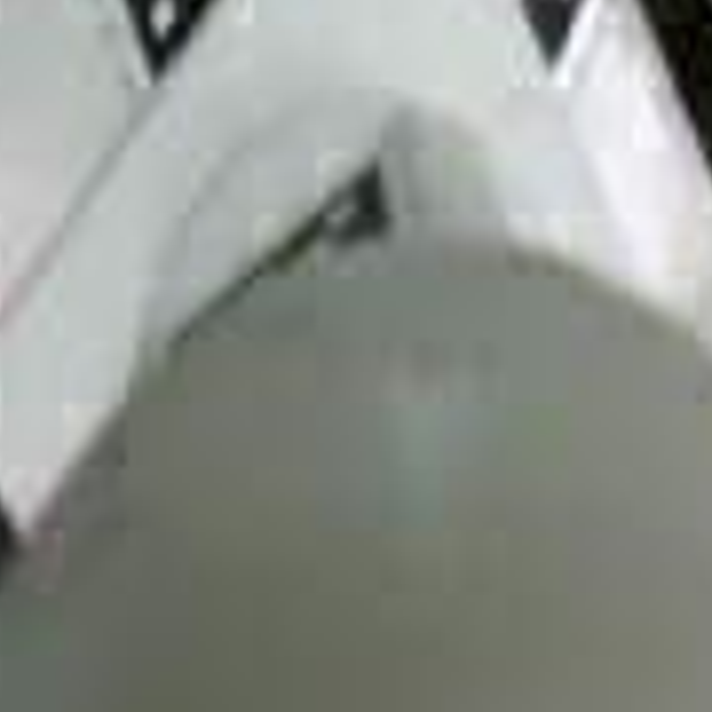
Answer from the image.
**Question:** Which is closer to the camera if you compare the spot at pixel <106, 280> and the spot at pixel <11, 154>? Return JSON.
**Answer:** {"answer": "spot at pixel <106, 280>"}

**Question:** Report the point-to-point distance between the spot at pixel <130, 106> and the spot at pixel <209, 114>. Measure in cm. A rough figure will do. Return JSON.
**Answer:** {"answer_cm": 4}

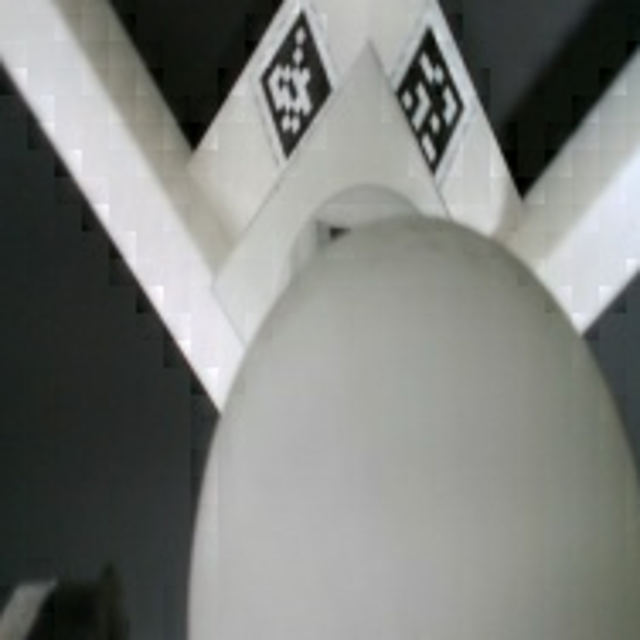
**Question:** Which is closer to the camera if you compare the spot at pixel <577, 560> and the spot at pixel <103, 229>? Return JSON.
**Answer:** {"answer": "spot at pixel <577, 560>"}

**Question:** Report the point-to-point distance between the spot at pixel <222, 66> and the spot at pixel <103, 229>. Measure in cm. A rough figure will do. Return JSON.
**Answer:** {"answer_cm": 6}

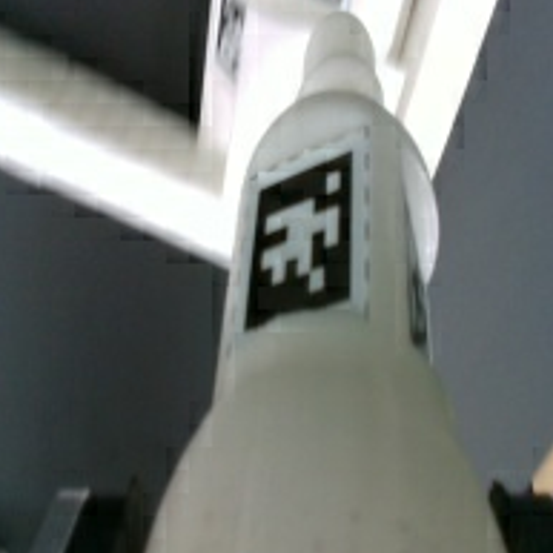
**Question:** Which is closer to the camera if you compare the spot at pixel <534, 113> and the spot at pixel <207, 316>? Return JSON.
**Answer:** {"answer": "spot at pixel <534, 113>"}

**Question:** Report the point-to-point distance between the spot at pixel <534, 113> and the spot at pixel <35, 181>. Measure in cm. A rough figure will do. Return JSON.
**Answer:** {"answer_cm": 26}

